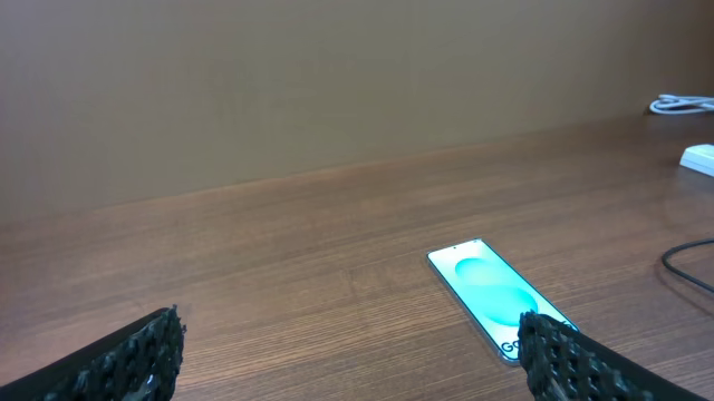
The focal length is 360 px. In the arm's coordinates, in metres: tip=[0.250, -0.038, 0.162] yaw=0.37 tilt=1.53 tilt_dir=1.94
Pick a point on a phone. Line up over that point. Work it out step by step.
Phone: at (497, 295)
Where the gripper would land: below the picture
Offset right in the picture ~ 0.113 m
Offset up in the picture ~ 0.181 m
Picture right, in the arm's axes = (cos(yaw), sin(yaw)) = (cos(0.37), sin(0.37)) = (0.932, 0.362)
Picture up, in the arm's axes = (-sin(yaw), cos(yaw)) = (-0.362, 0.932)
Move = offset right * picture right + offset up * picture up = 0.113 * (0.932, 0.362) + 0.181 * (-0.362, 0.932) = (0.040, 0.210) m
Goal = tip + move = (0.250, -0.038) + (0.040, 0.210) = (0.290, 0.172) m
Length of the move = sqrt(0.040**2 + 0.210**2) = 0.214 m
Already lined up (within 0.02 m)? 0.214 >= 0.02, so no
